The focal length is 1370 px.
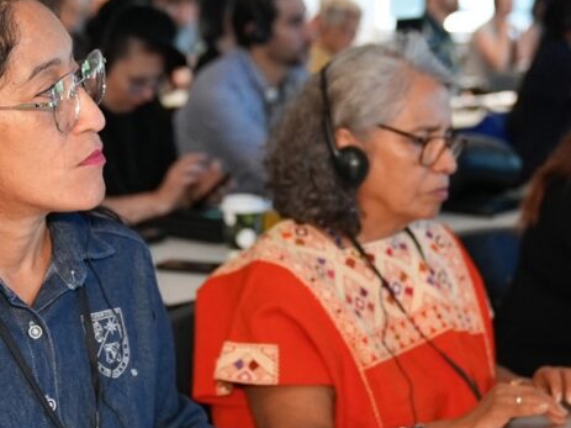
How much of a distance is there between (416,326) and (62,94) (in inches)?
36.0

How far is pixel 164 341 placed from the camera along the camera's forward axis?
1761 mm

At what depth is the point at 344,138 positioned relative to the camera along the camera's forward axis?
2285 millimetres

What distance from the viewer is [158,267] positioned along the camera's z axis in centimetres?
318

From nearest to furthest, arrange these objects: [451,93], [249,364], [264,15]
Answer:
1. [249,364]
2. [451,93]
3. [264,15]

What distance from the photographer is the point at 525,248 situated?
8.75 ft

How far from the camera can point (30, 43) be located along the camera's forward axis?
155 centimetres

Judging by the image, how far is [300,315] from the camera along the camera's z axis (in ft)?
6.94

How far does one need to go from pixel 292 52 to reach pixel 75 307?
365 centimetres

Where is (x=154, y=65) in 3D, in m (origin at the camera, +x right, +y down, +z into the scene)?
(-0.42, -0.47, 4.45)

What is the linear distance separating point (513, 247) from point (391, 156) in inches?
39.1

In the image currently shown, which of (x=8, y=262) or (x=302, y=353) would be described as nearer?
(x=8, y=262)

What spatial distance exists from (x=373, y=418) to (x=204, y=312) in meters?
0.32

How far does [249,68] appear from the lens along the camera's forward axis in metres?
4.99

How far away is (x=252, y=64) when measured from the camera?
5.02 metres

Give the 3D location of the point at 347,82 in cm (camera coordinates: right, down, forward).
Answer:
(10, -22, 231)

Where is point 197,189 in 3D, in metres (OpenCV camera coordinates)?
(-0.24, -0.07, 3.82)

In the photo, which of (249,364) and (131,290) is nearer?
(131,290)

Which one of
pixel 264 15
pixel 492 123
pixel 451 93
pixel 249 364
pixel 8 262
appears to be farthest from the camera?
pixel 492 123

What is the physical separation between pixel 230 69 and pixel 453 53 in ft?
15.4

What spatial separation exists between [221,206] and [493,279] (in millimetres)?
872

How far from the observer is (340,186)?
225 centimetres

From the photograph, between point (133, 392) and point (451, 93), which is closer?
point (133, 392)
